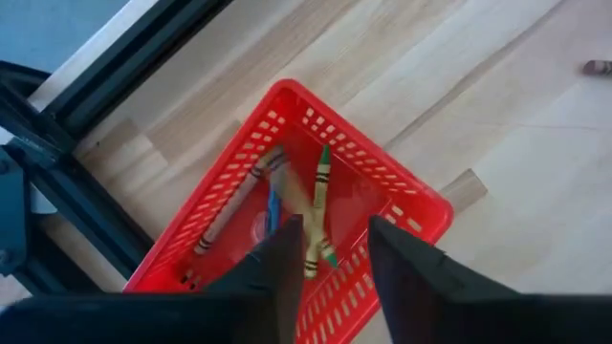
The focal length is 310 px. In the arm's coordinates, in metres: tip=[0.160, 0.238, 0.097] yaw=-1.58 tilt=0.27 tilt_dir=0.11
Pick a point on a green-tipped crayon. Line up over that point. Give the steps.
Green-tipped crayon: pixel (317, 207)
Where the gripper would land: (329, 192)
Error right in the picture ≈ -0.008 m
Error up in the picture ≈ -0.010 m
Picture right, in the arm's axes = (cos(yaw), sin(yaw)) = (cos(-1.58), sin(-1.58)) = (-0.009, -1.000)
Picture up, in the arm's axes = (-sin(yaw), cos(yaw)) = (1.000, -0.009)
Move = error right × picture right + error up × picture up = -0.008 × (-0.009, -1.000) + (-0.010) × (1.000, -0.009) = (-0.010, 0.008) m
Goal = tip + move = (0.160, 0.238) + (-0.010, 0.008) = (0.150, 0.246) m
Distance to move = √((-0.010)² + 0.008²) = 0.013 m
Lined up already (within 0.02 m)? 0.013 < 0.02, so yes
